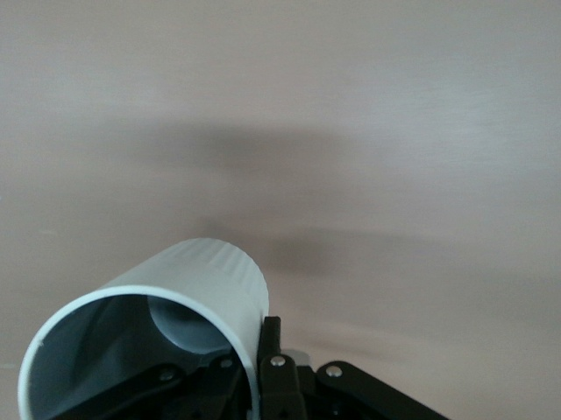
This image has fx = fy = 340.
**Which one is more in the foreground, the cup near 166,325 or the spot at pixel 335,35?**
the cup near 166,325

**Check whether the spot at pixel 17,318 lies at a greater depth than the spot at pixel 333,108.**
yes

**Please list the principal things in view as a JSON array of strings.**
["pale cylindrical container", "black gripper", "plain beige-grey surface"]

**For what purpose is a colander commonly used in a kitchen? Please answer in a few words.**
Draining water from food.

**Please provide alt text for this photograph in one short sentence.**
A black gripper holds a pale, hollow cylindrical container above a plain, slightly glossy surface.

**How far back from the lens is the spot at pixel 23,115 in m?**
0.299 m

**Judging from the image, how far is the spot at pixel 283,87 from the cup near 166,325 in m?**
0.184 m

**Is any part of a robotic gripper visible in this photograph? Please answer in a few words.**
Yes, it is visible.

